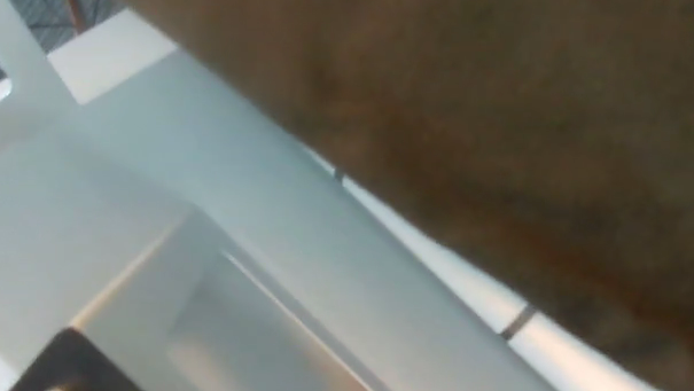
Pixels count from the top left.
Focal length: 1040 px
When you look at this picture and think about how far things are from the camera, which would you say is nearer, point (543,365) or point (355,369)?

Comparing how far point (543,365) and point (355,369) are from the camera, the nearer is point (543,365).

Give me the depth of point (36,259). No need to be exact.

Seen from the camera, point (36,259) lies at a depth of 17 inches.

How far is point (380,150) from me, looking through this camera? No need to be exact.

Relative to the camera, point (380,150) sits at a depth of 9 inches.

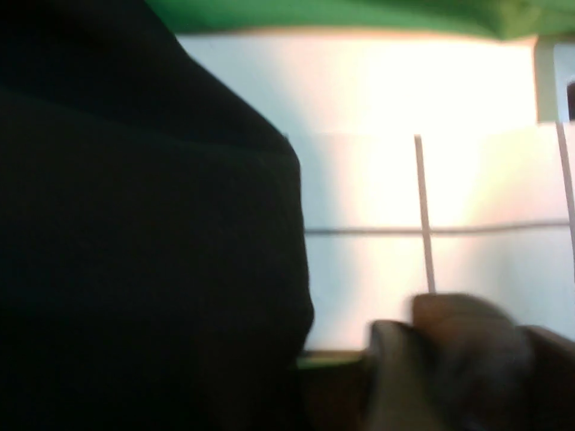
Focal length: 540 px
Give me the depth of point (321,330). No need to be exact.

Seen from the camera, point (321,330) lies at a depth of 7 inches.

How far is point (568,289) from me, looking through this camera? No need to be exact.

Relative to the camera, point (568,289) sits at a depth of 7 inches.

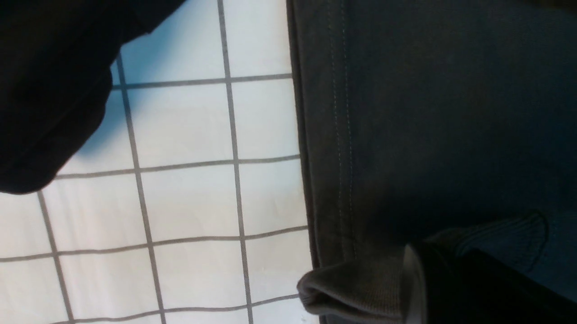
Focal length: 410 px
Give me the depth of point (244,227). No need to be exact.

Seen from the camera, point (244,227) lies at a depth of 8 inches.

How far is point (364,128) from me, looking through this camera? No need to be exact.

Relative to the camera, point (364,128) sits at a depth of 8 inches.

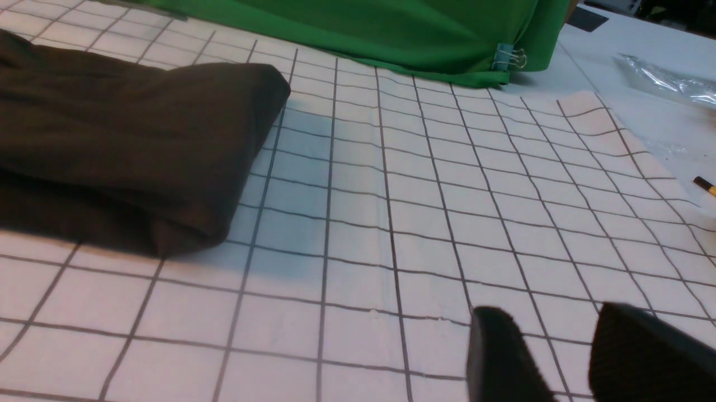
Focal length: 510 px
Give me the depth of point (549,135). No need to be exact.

Seen from the camera, point (549,135) lies at a depth of 22 inches.

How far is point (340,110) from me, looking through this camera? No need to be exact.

Relative to the camera, point (340,110) sits at a depth of 20 inches.

